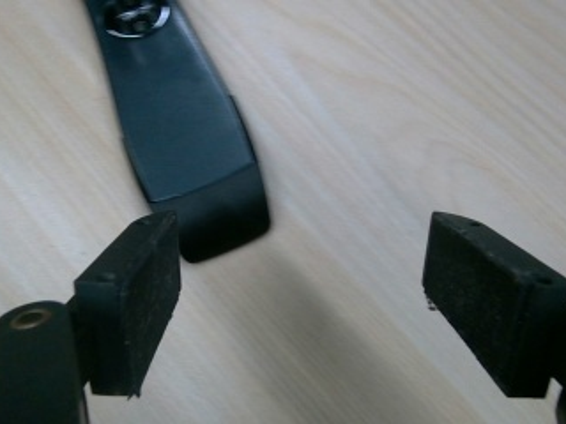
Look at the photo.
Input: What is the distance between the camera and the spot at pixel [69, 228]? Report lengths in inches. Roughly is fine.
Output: Somewhere near 6 inches.
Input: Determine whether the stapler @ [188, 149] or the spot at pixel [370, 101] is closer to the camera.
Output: The stapler @ [188, 149] sits closer.
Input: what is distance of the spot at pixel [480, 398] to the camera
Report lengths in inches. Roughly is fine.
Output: The depth is 6 inches.
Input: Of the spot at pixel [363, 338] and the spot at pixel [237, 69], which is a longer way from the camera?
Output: Probably the spot at pixel [237, 69].
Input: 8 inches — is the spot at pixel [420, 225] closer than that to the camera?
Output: Yep
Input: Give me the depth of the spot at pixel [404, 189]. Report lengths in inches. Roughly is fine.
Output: 7 inches from the camera.
